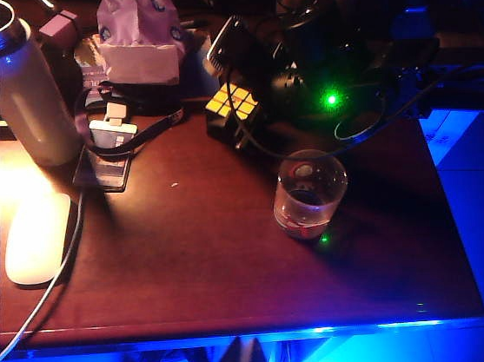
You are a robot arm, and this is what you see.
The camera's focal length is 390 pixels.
Measure how far the mouse is from the gripper's fingertips.
(1) 408.8 cm
(2) 92.5 cm
(3) 44.0 cm
(4) 194.5 cm
Answer:
3
